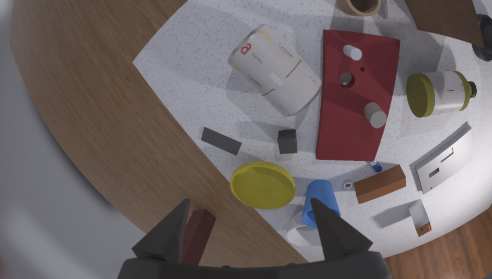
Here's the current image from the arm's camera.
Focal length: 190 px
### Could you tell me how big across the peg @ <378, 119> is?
About 2.7cm.

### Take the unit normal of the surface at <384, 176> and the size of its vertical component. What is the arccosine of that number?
About 90°.

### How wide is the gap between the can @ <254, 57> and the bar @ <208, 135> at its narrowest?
About 11.8cm.

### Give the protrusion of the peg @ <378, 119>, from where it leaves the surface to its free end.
About 3.2cm.

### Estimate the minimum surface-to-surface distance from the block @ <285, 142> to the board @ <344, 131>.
About 3.6cm.

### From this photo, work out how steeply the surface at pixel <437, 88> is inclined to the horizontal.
About 38°.

